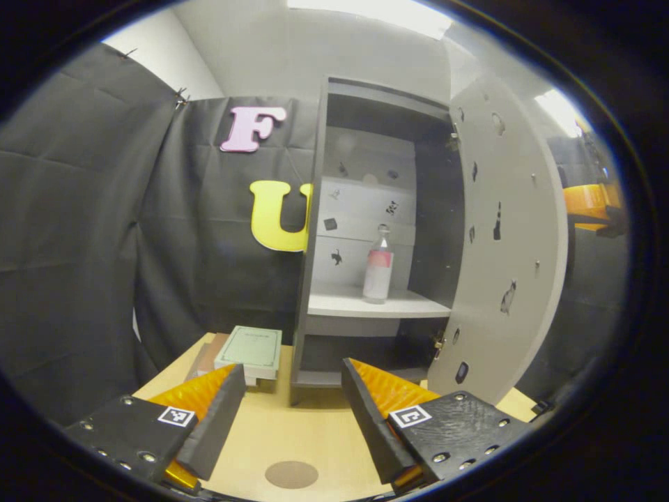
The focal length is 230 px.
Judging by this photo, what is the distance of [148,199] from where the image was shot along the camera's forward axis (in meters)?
0.721

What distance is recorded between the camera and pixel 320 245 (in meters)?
0.712

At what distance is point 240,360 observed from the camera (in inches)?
19.41

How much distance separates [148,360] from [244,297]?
2.272 feet

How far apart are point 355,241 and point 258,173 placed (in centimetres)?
53.7

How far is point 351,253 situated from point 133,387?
1.198 metres

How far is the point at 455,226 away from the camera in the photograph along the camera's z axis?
1.689 ft

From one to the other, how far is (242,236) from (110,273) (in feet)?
1.976

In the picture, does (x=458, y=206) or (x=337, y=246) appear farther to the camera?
(x=337, y=246)

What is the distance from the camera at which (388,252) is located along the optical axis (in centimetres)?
52.0

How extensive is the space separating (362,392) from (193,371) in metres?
0.624

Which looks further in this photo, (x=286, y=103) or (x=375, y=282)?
(x=286, y=103)

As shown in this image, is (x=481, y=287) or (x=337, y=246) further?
(x=337, y=246)

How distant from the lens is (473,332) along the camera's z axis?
1.235 ft

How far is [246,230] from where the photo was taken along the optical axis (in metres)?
0.833

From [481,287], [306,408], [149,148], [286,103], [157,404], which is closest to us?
[157,404]

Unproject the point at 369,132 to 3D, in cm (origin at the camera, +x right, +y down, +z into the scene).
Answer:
(15.2, -49.6, 71.6)

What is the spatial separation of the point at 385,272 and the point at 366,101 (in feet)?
1.703

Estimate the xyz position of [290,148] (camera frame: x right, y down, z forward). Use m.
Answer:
(-0.181, -0.529, 0.901)

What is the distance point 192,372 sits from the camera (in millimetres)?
452

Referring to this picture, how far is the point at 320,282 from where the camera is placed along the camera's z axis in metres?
0.715

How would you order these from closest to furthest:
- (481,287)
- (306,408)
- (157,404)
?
(157,404) < (481,287) < (306,408)

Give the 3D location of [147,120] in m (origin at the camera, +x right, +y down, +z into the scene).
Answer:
(-0.851, -0.747, 0.602)
